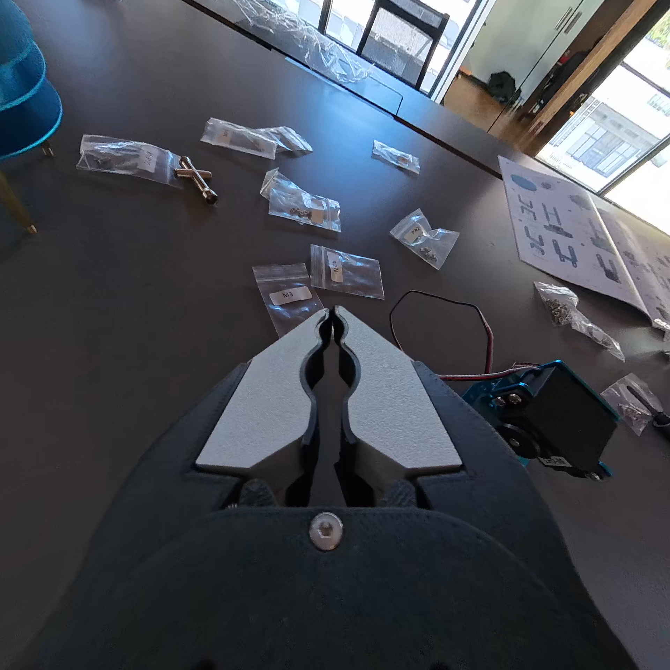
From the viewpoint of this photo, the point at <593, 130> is 272.1 centimetres away.
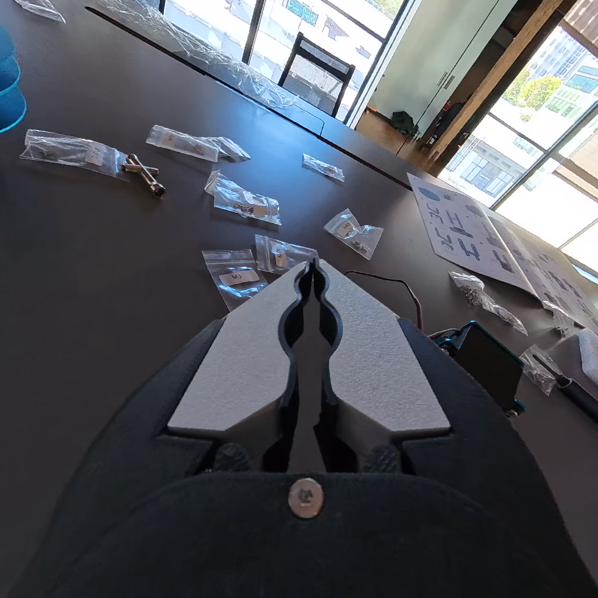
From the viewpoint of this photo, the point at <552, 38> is 245.5 centimetres away.
